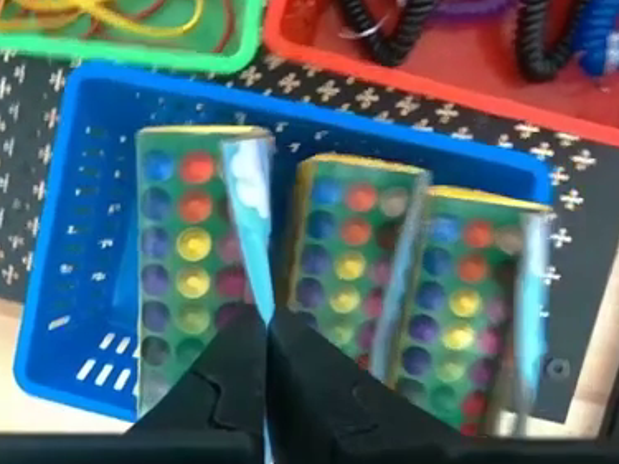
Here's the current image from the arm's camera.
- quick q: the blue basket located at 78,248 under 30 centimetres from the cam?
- Yes.
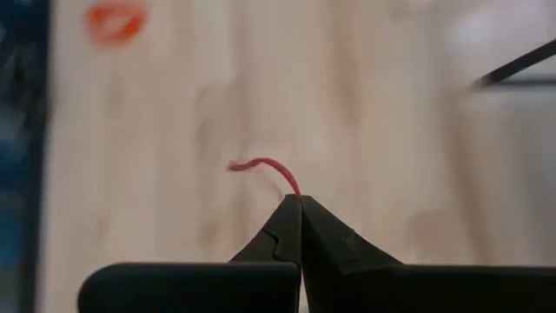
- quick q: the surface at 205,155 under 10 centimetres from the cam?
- No.
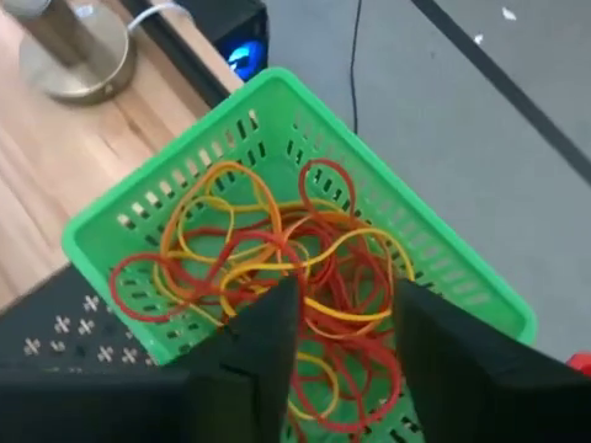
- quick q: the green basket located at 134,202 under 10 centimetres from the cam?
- No.
